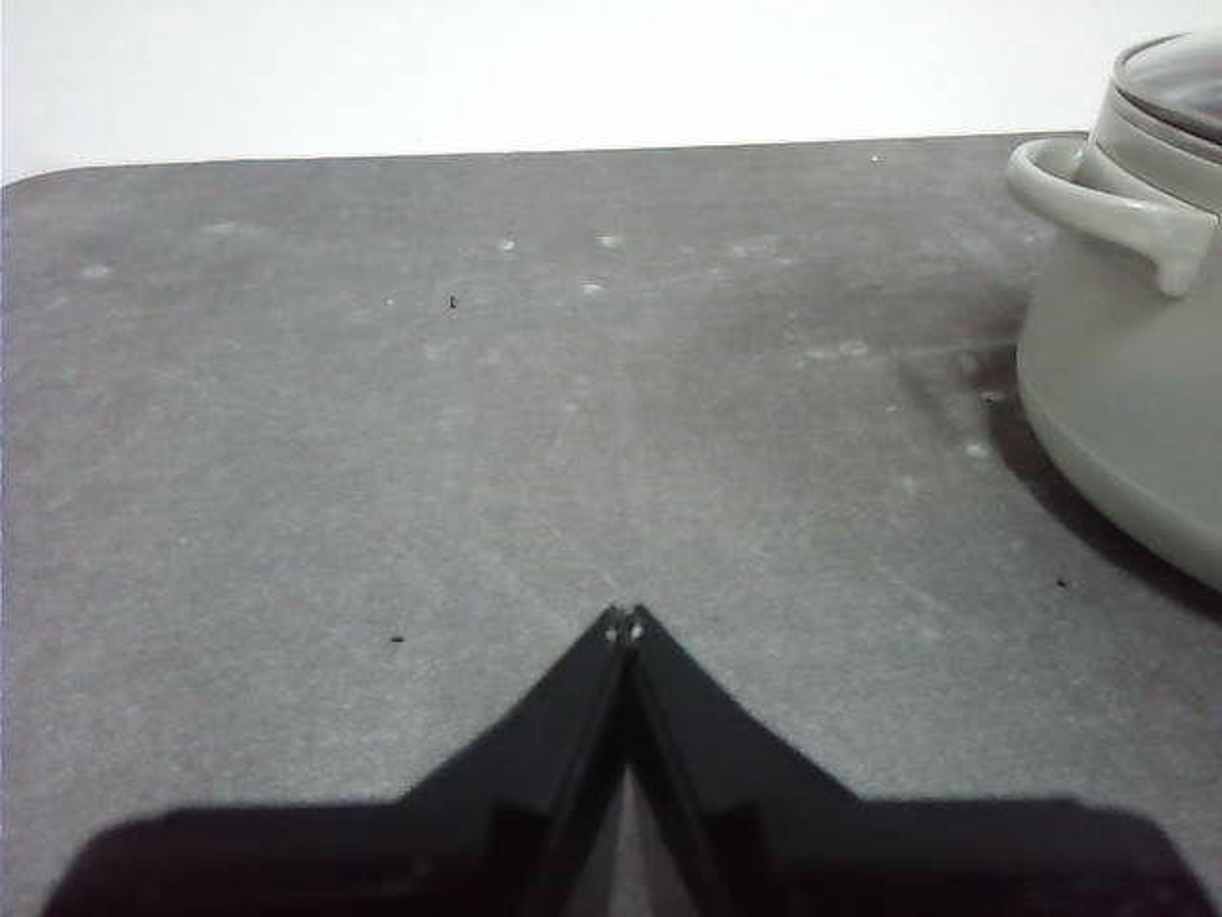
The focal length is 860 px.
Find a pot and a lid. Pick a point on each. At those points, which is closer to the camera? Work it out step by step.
Pot: at (1121, 329), depth ≈ 26.6 cm
Lid: at (1169, 77), depth ≈ 31.9 cm
Depths: 26.6 < 31.9
Closer to the camera: pot
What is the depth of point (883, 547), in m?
0.307
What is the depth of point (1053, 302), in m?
0.306
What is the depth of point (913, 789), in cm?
22.9
